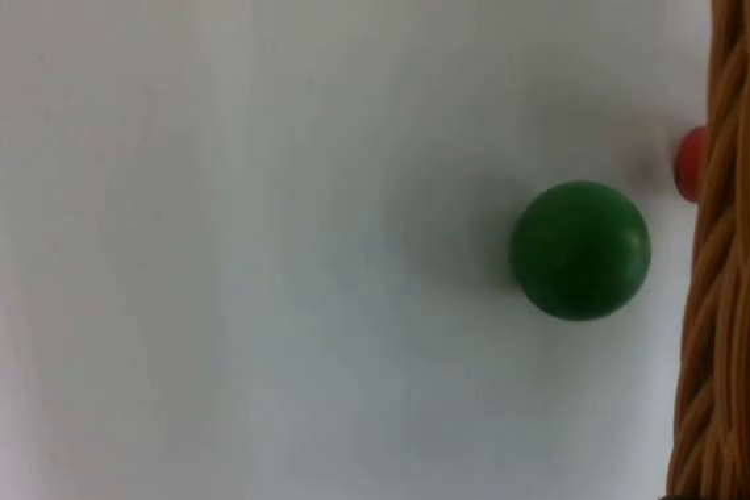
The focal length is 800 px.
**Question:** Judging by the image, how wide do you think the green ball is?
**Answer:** Roughly 5 cm.

